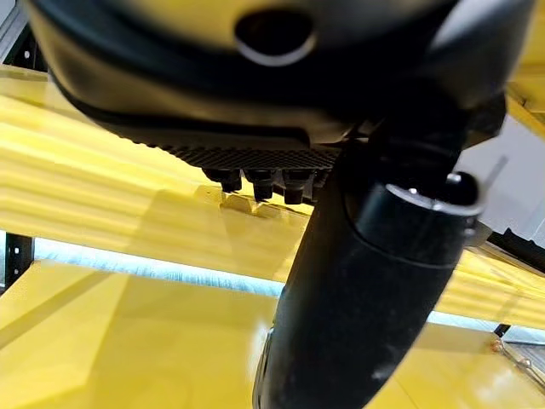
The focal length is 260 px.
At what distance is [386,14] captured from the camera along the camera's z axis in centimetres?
4.7

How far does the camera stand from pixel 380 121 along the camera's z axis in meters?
0.06

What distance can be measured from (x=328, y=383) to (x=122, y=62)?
0.09m

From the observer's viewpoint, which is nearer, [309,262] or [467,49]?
[467,49]

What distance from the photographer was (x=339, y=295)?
6.7 cm

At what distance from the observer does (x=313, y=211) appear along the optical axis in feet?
0.26

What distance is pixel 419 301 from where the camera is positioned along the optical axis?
0.212ft

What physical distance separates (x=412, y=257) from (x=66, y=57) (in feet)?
0.27

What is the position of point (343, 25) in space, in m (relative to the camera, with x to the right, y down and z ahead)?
(0.011, -0.036, 0.048)

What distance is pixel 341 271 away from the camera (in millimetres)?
66

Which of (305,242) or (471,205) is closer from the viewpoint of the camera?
(471,205)

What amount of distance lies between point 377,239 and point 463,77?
38 millimetres

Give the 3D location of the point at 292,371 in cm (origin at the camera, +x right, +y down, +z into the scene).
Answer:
(0.2, 4.7, 7.7)

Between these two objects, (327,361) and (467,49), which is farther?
(327,361)

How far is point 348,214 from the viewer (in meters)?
0.07

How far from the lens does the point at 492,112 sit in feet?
0.20

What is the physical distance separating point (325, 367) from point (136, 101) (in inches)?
3.28

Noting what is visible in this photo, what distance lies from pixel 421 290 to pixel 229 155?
0.212 feet

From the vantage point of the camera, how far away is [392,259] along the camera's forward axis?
0.06 m

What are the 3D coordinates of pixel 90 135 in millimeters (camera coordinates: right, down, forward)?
(-114, -46, 150)

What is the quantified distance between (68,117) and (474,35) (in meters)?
0.21
